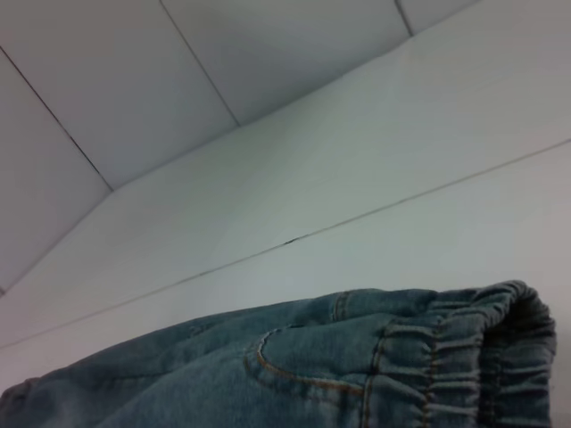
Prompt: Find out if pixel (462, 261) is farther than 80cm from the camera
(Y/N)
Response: N

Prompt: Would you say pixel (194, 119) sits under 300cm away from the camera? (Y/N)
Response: Y

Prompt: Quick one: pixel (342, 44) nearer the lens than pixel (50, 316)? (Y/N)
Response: N

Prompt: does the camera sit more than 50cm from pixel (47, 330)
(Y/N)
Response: Y

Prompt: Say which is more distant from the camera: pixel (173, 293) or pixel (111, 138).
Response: pixel (111, 138)

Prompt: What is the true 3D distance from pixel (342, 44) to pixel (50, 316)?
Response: 65.9cm

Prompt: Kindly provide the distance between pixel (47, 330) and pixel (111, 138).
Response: 60.3cm

